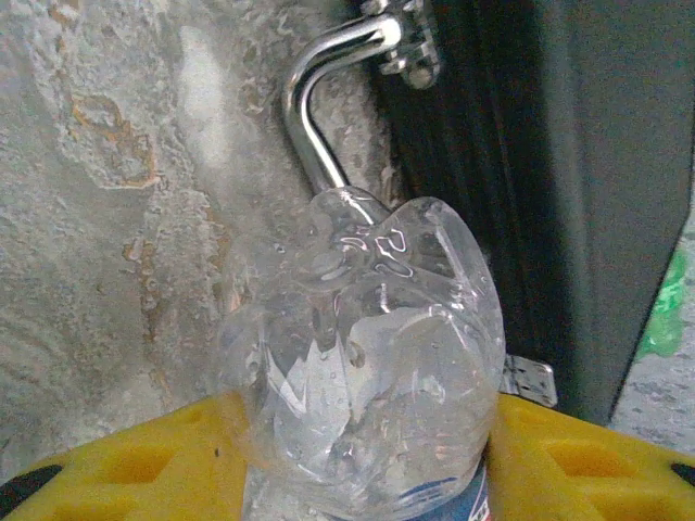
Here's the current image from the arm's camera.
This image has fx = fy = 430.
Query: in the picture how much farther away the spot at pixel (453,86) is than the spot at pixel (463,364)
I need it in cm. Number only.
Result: 4.1
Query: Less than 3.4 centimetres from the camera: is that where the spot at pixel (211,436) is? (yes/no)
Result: No
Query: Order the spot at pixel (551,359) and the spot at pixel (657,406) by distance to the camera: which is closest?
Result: spot at pixel (551,359)
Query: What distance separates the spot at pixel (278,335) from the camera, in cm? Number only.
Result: 8.0
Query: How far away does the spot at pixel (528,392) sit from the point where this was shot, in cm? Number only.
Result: 18.5
